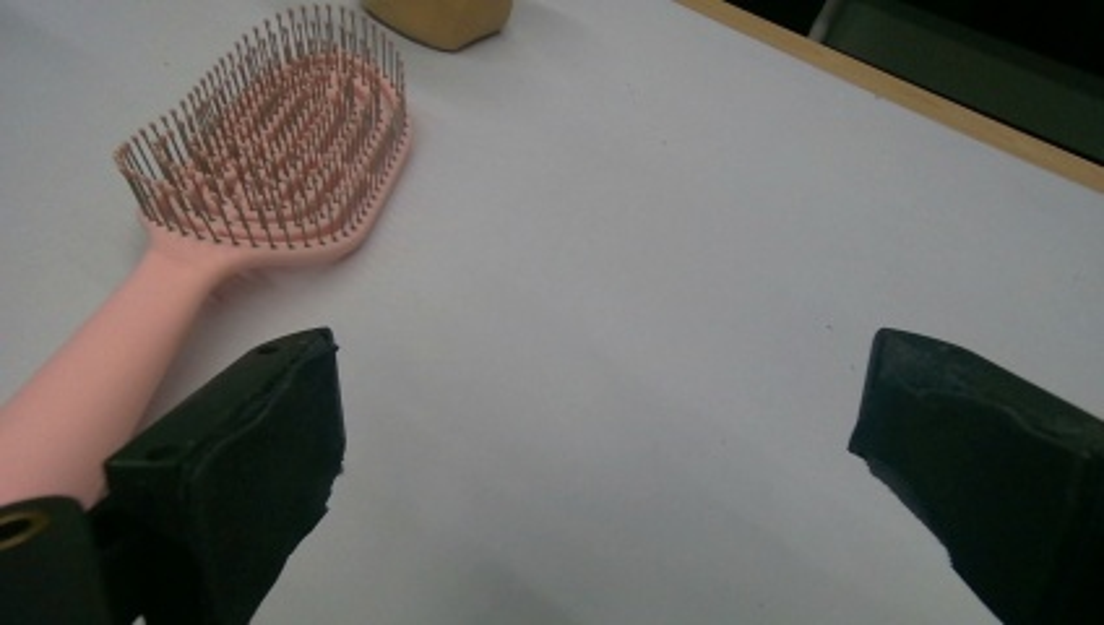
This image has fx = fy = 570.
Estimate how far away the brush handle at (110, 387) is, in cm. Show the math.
Real size ≈ 2.3 cm
Edge pixels: (54, 356), (145, 406)
Size in the image = sqrt((145 - 54)^2 + (406 - 356)^2) = 104 px
Depth = focal length * real size / size in the image = 570 * 2.3 / 104 = 12.6 cm
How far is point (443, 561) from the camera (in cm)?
13.8
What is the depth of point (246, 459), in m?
0.063
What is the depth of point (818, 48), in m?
0.431
